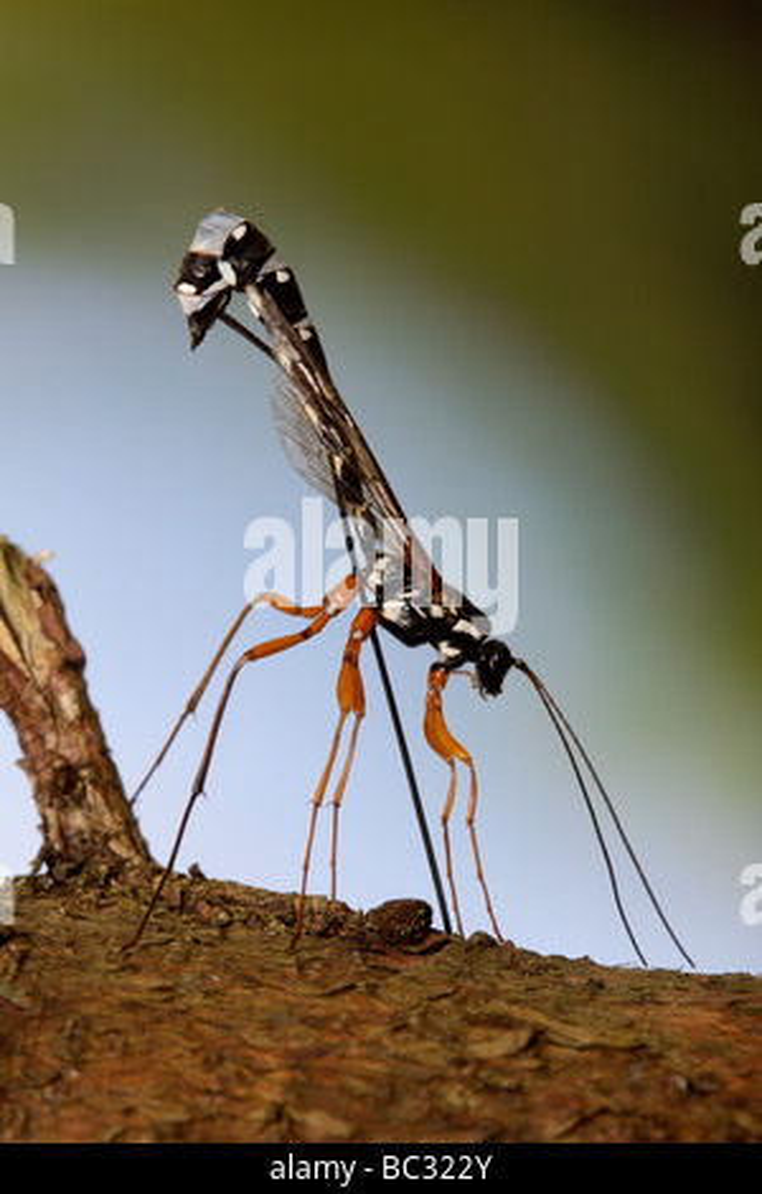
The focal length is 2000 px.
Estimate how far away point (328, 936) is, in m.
0.104
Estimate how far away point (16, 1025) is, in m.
0.091
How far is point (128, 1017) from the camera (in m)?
0.092
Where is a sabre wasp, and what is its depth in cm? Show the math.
Pixel: (374, 575)
Endpoints: (212, 214), (501, 941)
Apparent size = √((501 - 212)² + (941 - 214)²) = 782 px
Physical size ≈ 4.3 cm
Depth = focal length × physical size / apparent size = 2000 × 4.3 / 782 = 11.0 cm
